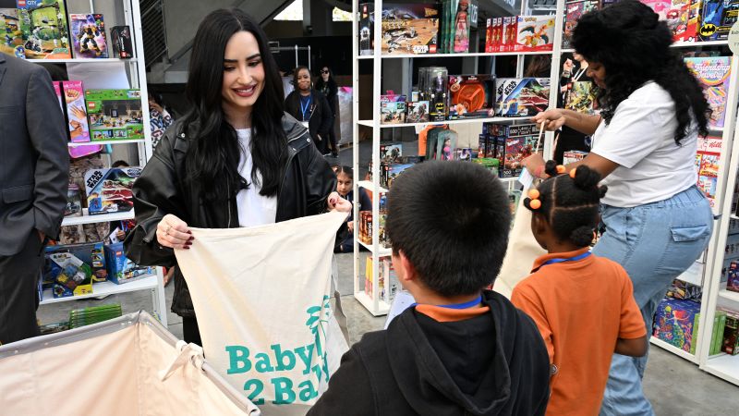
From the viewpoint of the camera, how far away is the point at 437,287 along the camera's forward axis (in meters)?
0.97

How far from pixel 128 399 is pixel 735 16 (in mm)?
3333

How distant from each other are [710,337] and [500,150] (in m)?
1.75

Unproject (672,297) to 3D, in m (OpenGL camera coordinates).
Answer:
(1.95, -0.57, -3.44)

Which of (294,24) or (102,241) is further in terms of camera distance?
(294,24)

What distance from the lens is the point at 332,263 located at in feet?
5.54

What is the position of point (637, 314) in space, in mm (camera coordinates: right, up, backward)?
(814, -324, -1622)

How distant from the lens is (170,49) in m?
9.45

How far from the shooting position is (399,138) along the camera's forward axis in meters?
12.1

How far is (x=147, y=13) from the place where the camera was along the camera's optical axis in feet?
29.8

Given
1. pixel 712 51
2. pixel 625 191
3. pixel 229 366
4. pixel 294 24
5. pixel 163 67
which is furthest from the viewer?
pixel 294 24

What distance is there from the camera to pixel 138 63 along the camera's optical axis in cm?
307

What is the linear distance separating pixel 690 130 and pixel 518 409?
1373mm

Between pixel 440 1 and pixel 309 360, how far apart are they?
118 inches

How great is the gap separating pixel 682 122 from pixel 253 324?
156cm

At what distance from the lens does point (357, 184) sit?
3.83m

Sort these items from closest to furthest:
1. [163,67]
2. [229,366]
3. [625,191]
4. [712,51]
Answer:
[229,366] → [625,191] → [712,51] → [163,67]

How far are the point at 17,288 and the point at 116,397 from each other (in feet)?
2.68

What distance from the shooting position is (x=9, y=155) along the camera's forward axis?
2168 millimetres

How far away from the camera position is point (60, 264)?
3.06 metres

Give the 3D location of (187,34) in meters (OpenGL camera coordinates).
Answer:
(-3.20, 3.05, -9.41)

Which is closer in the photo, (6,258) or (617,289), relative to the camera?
(617,289)
